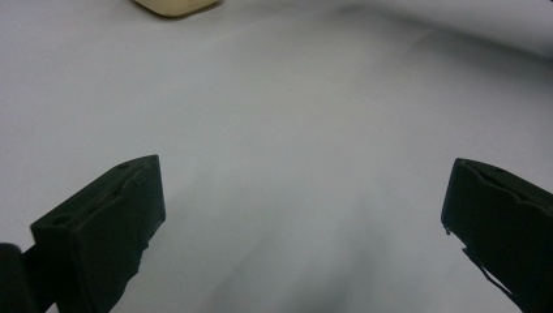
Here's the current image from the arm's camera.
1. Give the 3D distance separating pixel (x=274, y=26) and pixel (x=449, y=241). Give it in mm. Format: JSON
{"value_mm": 232}
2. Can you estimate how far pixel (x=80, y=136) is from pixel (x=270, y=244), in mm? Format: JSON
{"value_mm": 132}
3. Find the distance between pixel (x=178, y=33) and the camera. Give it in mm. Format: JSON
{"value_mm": 252}
